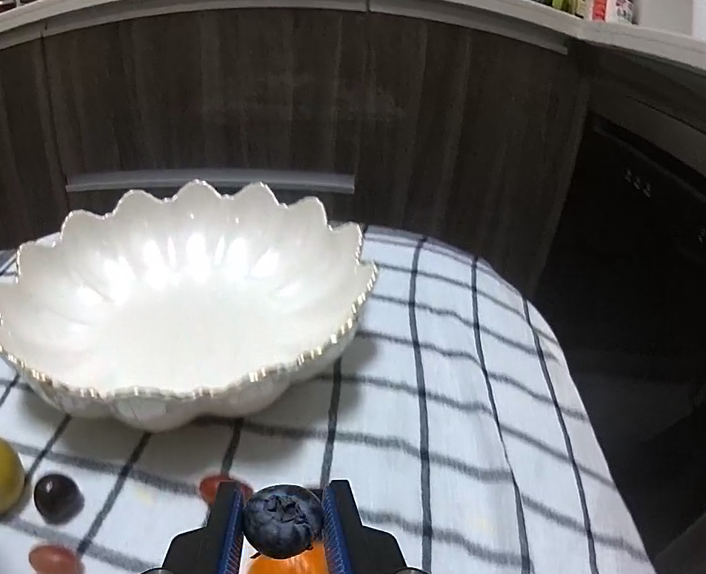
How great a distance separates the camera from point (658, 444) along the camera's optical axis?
477 mm

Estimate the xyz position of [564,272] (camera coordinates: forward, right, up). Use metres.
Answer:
(0.792, 0.396, 0.041)

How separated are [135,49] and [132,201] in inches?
18.57

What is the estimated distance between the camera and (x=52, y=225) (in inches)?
33.00

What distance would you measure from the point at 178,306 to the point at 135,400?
17.3 centimetres

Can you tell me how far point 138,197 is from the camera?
0.397m

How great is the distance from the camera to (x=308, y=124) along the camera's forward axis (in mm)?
772

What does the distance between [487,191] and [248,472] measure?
0.738 m

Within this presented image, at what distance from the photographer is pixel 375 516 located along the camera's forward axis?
221 millimetres

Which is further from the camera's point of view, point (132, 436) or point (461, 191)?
point (461, 191)

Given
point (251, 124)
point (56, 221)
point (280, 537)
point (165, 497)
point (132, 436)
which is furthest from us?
point (56, 221)

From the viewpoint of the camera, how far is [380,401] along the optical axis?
0.969 feet

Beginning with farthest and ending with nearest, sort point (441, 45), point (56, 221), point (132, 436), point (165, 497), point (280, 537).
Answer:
point (56, 221)
point (441, 45)
point (132, 436)
point (165, 497)
point (280, 537)

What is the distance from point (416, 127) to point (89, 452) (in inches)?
28.35

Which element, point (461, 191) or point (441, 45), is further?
point (461, 191)

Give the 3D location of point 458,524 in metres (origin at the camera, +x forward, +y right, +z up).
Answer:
(0.219, 0.061, -0.124)

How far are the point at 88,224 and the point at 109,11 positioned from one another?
54.0 centimetres

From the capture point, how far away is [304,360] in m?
0.241

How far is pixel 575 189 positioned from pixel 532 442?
2.062 ft

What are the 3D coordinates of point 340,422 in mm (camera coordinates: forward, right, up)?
(278, -7, -85)

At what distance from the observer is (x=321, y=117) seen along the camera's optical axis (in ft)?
2.508

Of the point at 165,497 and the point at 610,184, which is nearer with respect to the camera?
the point at 165,497

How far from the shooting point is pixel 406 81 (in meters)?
0.732
